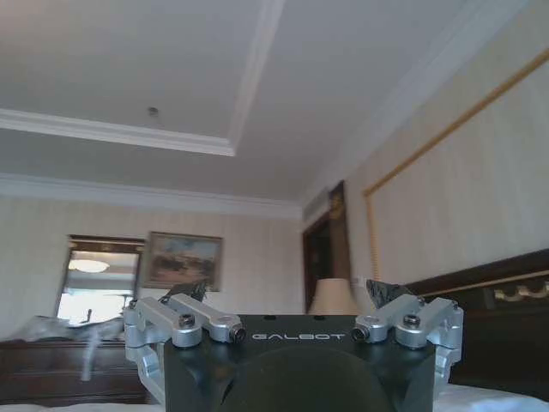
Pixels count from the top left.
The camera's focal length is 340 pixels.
Seen from the camera, the point at x=507, y=372 lies at a depth of 136 centimeters.
Weighing the point at x=161, y=239 against the point at x=352, y=304 for camera distance, the nearer is the point at x=352, y=304.
Between the point at x=283, y=220 and the point at x=442, y=27, the distance is 269 centimeters.
From the look of it, the point at x=102, y=271 is 339 centimeters from the camera.
